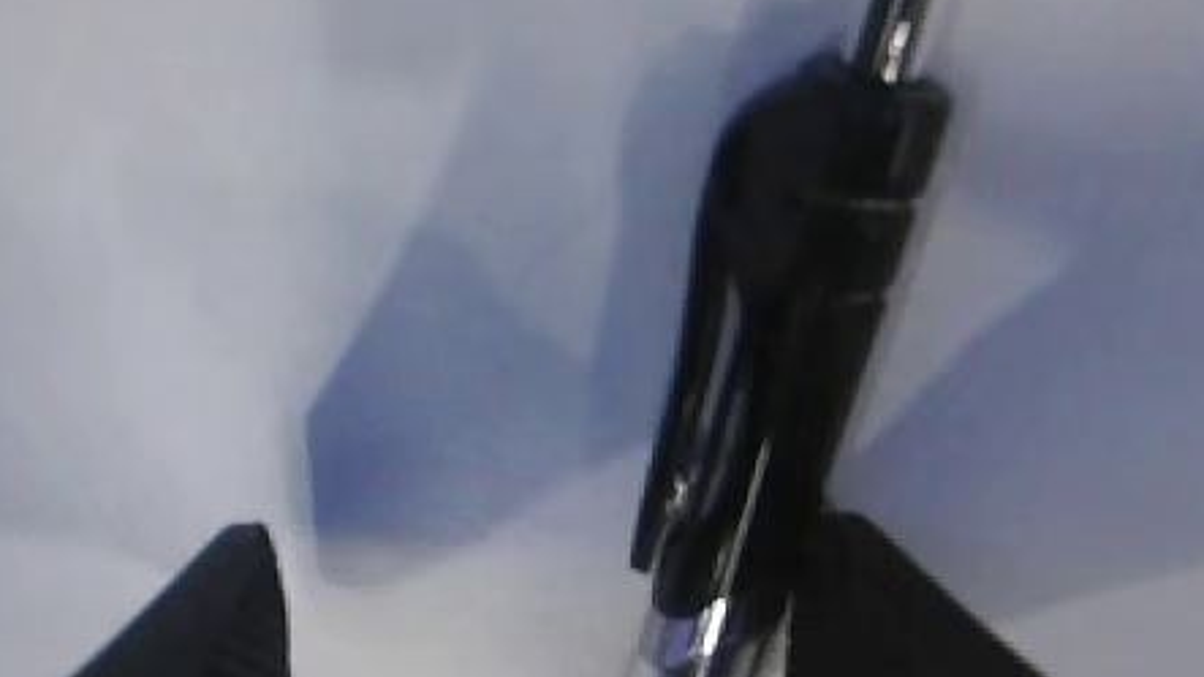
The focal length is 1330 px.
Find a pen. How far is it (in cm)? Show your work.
Location: (781, 409)
Opposite edges: (657, 439), (822, 493)
Size in pixels = sqrt((822 - 657)^2 + (493 - 439)^2) = 174 px
True size ≈ 1.4 cm
Distance from the camera = focal length * true size / size in pixels = 1330 * 1.4 / 174 = 10.7 cm
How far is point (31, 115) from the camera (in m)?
0.116
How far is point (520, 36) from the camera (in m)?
0.106
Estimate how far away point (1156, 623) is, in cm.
12.0
